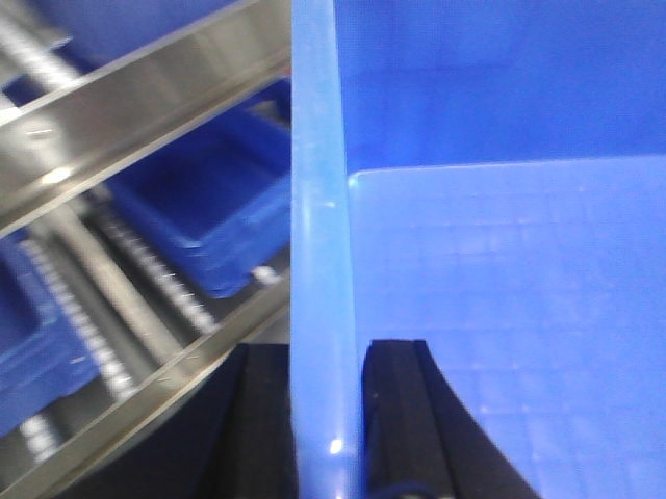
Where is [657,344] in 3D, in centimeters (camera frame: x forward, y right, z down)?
(28.5, 18.7, 6.5)

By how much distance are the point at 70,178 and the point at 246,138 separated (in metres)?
0.548

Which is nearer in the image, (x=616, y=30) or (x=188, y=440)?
(x=188, y=440)

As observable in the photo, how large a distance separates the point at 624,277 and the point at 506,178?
88 mm

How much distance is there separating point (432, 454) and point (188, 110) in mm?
516

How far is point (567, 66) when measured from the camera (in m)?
0.275

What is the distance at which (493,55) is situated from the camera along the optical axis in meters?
0.270

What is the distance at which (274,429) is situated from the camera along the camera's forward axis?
87 millimetres

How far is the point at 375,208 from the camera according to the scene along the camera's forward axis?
0.325 m

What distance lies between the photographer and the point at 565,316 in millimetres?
285

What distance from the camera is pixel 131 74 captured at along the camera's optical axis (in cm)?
48.6

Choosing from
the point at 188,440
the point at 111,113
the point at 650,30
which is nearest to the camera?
the point at 188,440

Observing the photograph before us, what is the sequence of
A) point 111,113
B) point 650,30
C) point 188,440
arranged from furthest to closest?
point 111,113
point 650,30
point 188,440

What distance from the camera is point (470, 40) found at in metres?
0.262

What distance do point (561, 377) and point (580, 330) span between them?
3.1 centimetres

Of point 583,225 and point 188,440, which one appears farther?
point 583,225

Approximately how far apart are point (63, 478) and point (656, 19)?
908 millimetres

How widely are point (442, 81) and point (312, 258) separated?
0.203 metres

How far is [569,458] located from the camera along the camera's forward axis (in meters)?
0.241

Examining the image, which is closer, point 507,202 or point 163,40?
point 507,202

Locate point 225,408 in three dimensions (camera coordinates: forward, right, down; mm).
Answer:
(88, -16, 31)

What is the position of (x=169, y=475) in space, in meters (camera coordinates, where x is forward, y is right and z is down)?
(0.069, -0.020, 0.033)

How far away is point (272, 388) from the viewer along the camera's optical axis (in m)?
0.097
